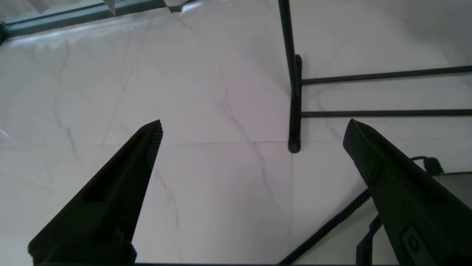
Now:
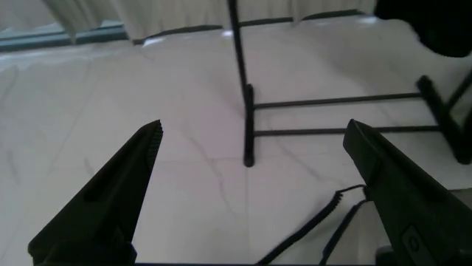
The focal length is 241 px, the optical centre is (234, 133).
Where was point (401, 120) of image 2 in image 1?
out of view
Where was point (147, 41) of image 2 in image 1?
[185, 7]
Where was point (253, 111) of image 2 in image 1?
[300, 87]
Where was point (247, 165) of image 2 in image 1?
[292, 151]
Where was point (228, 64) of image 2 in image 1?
[273, 30]
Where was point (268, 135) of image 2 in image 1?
[317, 116]
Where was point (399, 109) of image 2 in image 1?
out of view
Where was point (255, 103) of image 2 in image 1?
[303, 77]
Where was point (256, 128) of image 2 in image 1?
[303, 108]
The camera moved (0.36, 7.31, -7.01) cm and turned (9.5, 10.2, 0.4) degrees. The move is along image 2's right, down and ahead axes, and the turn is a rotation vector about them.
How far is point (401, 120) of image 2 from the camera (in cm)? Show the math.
In image 1: out of view, so can't triangulate
Depth by eye ≈ 90.6 cm
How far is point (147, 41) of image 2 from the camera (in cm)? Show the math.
In image 1: (185, 7)
Lens distortion: small
Without the rotation = (185, 7) rotated by (-9.5, -10.2, -0.4) degrees = (143, 50)
Parallax in y = 50 − 41 = 9 px, too small to triangulate
Depth by eye ≈ 142.3 cm
